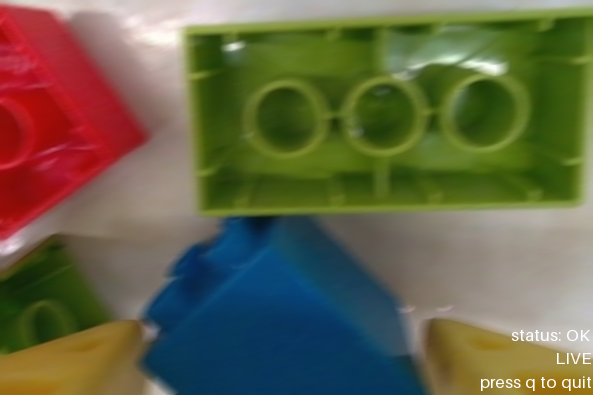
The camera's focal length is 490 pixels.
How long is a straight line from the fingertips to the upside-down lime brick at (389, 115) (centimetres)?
Around 4.8 cm.
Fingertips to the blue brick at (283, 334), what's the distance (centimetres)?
Around 1.5 cm.
